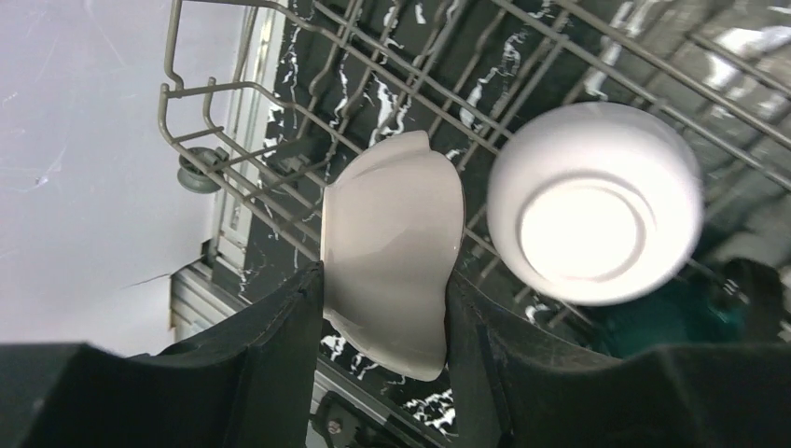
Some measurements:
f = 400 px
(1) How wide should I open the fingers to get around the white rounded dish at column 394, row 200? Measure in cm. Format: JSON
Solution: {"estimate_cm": 3.8}
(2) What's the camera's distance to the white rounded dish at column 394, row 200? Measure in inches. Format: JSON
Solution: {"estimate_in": 4.3}
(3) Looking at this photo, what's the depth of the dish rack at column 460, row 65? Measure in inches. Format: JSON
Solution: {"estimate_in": 9.6}
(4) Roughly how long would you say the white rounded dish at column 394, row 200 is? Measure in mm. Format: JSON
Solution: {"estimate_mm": 68}
